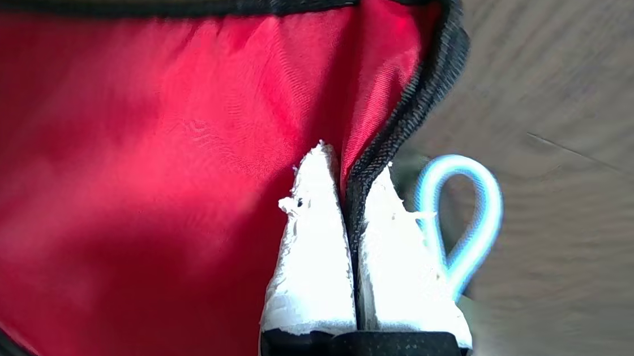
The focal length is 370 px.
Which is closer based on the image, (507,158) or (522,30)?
(522,30)

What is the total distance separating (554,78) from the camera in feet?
0.571

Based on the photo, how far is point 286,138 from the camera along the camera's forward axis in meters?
0.169

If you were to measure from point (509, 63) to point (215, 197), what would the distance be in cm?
15.9

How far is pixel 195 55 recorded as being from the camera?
0.179 meters

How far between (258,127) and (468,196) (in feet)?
0.477

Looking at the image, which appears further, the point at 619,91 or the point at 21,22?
the point at 21,22

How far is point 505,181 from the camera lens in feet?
0.727

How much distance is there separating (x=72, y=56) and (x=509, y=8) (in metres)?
0.223

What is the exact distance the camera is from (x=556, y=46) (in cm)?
16.5

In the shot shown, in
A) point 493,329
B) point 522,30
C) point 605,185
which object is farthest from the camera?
point 493,329

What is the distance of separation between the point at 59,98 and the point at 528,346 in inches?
16.40

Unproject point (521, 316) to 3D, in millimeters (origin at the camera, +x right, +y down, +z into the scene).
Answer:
(172, 118, 308)

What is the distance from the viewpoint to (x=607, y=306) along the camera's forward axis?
0.268 m

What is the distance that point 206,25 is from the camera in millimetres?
179

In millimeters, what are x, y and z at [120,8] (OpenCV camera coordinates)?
(-104, -90, 191)

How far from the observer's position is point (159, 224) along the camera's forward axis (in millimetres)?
195

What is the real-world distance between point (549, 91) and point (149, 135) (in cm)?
20.3

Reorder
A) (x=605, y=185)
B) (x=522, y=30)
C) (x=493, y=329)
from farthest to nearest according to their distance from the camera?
1. (x=493, y=329)
2. (x=605, y=185)
3. (x=522, y=30)

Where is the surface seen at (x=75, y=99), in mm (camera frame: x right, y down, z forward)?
(-133, -44, 198)

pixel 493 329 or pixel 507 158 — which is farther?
pixel 493 329

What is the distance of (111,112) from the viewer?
19.4 centimetres

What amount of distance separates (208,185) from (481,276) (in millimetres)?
225
